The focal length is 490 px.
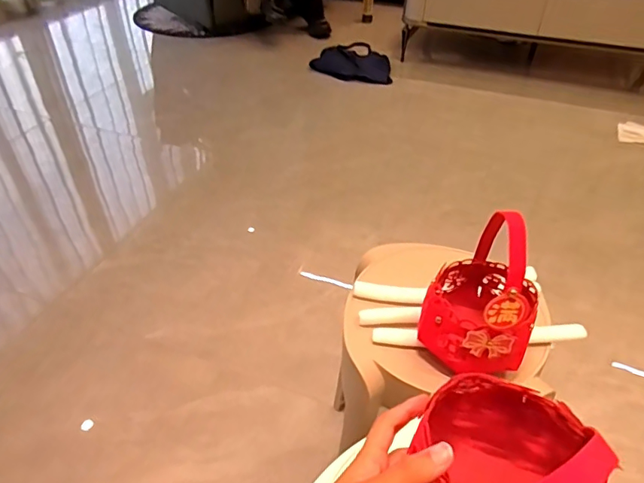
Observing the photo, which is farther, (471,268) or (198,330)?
(198,330)

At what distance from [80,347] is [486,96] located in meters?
1.804

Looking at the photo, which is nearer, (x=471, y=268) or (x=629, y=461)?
(x=471, y=268)

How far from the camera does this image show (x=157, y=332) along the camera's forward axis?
1131 millimetres

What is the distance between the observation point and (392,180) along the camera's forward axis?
5.348 ft

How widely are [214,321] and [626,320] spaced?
0.988 metres

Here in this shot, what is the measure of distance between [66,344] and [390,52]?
204.1cm

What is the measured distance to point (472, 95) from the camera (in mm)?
2095

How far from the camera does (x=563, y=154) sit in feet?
5.694

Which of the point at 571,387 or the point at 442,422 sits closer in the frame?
the point at 442,422

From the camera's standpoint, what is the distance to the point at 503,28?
218.8 cm

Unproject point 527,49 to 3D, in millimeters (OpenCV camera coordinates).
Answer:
(1092, -1020, 2586)

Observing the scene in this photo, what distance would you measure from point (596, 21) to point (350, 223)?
145.6 centimetres

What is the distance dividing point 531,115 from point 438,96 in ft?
1.245

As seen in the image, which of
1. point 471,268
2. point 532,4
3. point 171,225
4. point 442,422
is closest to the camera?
point 442,422

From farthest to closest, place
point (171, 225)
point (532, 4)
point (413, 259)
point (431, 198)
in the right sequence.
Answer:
1. point (532, 4)
2. point (431, 198)
3. point (171, 225)
4. point (413, 259)

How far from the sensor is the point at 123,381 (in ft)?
3.422

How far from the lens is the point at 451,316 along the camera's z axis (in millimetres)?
507

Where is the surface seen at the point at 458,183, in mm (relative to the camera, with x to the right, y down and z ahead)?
(461, -197, 1645)

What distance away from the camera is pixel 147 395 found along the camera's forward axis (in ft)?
3.391

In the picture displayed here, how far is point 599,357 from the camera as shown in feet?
3.554

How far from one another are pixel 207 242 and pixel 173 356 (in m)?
0.358

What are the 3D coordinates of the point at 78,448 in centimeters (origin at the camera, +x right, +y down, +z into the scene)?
(-45.9, 38.9, 91.8)
